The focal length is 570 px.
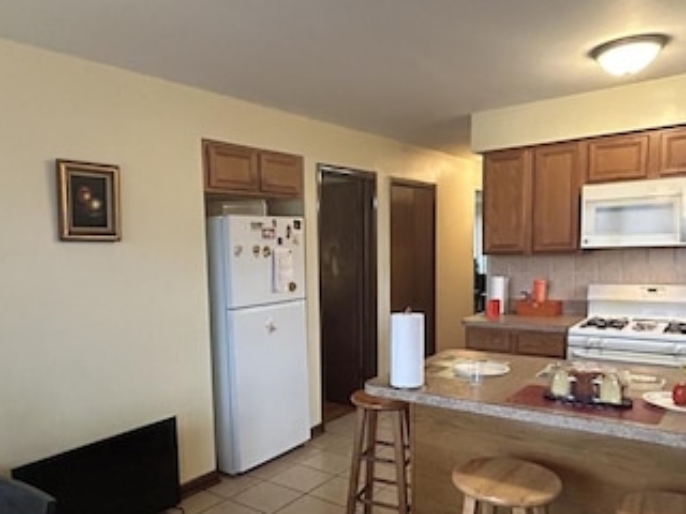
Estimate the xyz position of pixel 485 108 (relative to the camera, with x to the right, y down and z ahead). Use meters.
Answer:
(0.93, -0.98, 4.14)

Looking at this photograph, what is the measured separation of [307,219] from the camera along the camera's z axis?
159 inches

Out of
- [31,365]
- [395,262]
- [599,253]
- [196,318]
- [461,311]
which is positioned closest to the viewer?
[31,365]

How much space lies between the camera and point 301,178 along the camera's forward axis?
3.98 metres

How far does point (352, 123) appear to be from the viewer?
4306 millimetres

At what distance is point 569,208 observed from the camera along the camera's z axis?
13.2 feet

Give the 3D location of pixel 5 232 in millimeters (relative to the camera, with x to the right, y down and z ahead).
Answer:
(-1462, -104, 2326)

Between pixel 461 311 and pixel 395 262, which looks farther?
pixel 461 311

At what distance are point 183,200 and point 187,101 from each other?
54 centimetres

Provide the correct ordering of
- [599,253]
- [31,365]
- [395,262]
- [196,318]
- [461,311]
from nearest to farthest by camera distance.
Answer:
[31,365] → [196,318] → [599,253] → [395,262] → [461,311]

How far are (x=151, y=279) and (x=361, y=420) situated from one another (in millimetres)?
1327

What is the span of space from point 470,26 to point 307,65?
787 mm

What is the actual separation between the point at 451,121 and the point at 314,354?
1976mm

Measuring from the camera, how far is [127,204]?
9.31ft

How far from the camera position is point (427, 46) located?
2811 mm

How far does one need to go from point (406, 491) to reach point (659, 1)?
225 cm

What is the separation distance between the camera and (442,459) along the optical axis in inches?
89.0

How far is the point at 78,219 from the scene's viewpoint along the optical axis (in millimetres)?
2571

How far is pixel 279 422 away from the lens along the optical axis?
3.65 metres

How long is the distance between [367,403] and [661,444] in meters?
1.21

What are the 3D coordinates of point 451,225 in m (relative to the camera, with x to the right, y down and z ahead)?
(1.04, -0.28, 5.97)

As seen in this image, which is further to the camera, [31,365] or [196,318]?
[196,318]

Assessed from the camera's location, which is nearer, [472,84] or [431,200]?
[472,84]
